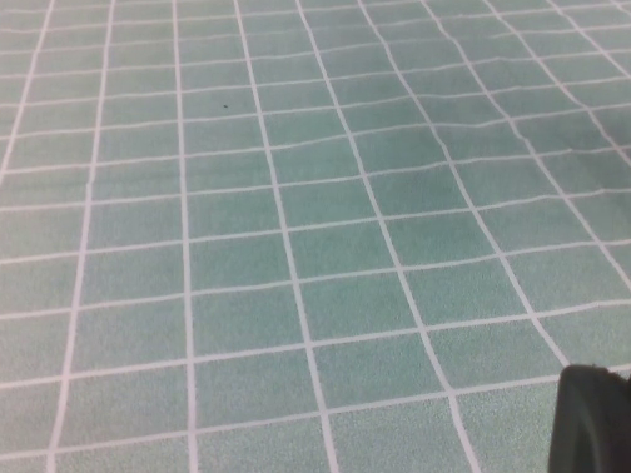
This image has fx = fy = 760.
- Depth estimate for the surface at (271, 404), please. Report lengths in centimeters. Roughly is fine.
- 28 centimeters.
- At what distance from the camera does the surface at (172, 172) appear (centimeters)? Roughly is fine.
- 41 centimeters.
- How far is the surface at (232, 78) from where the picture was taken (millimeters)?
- 502 millimeters.
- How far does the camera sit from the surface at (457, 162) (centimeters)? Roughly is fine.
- 41 centimeters.
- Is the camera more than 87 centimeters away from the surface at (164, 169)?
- No.
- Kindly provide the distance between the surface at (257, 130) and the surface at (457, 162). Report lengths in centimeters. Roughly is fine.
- 12 centimeters.
